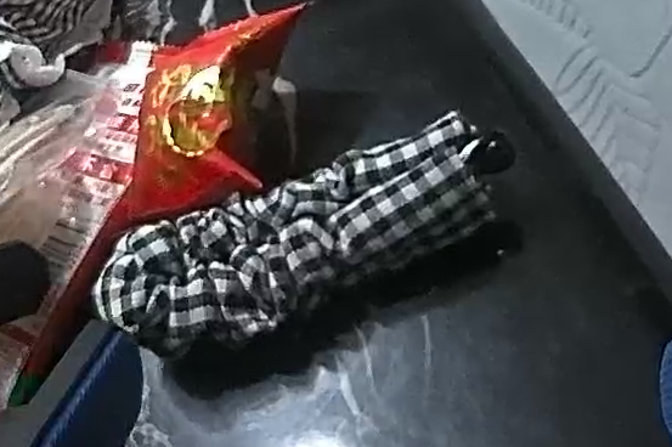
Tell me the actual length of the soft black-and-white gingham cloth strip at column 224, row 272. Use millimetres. Approx. 88mm
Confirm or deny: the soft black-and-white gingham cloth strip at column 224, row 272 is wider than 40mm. No
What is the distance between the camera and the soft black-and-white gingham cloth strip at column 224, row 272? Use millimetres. Approx. 156mm
